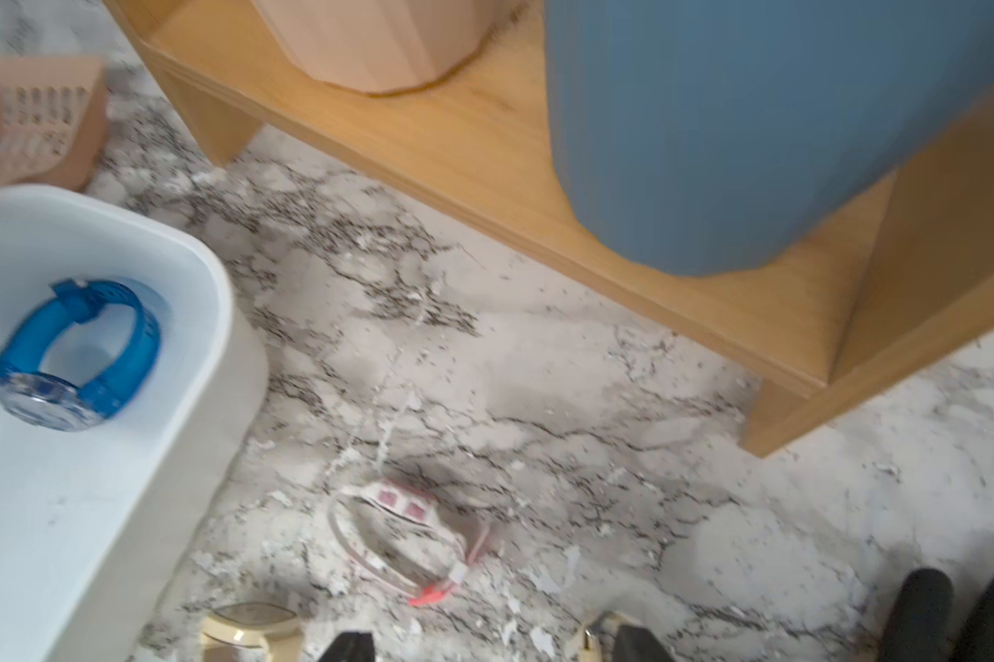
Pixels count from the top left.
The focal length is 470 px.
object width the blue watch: 6.5 centimetres.
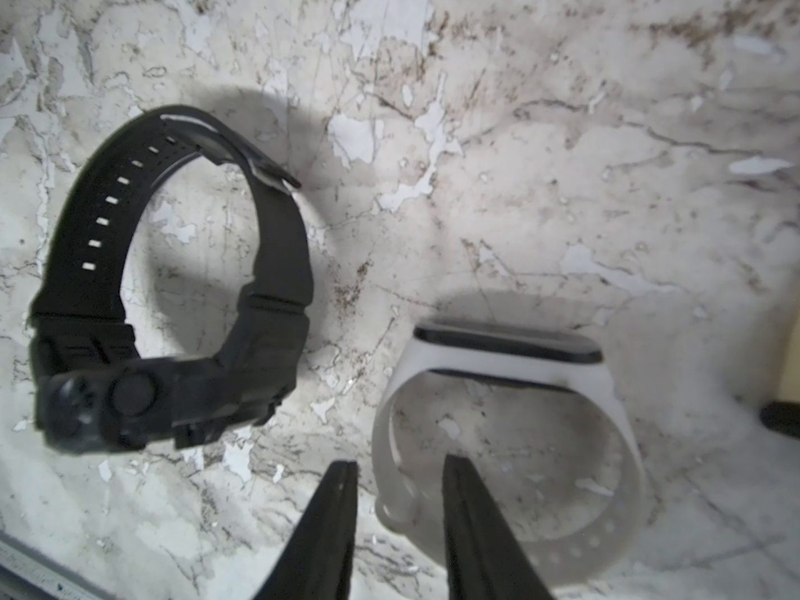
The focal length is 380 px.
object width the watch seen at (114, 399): 7.6 centimetres.
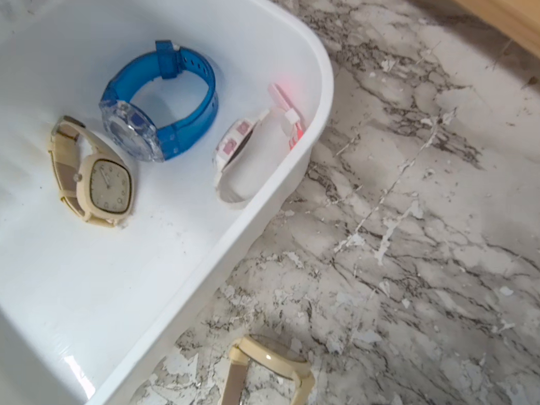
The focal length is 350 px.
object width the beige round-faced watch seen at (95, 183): 4.1 centimetres.
